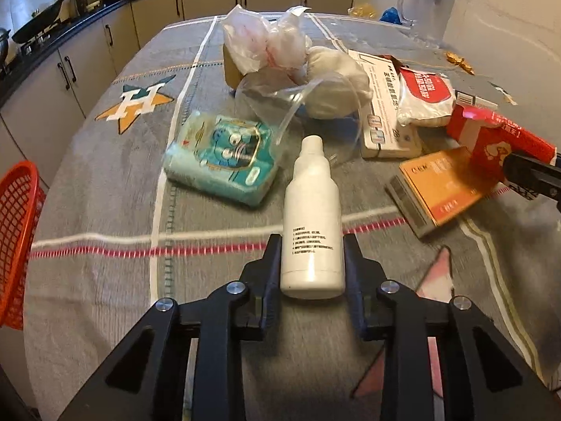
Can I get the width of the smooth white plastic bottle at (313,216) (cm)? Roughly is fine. 3
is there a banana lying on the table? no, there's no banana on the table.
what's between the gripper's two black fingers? a white plastic bottle
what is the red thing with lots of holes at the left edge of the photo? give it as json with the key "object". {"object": "plastic basket"}
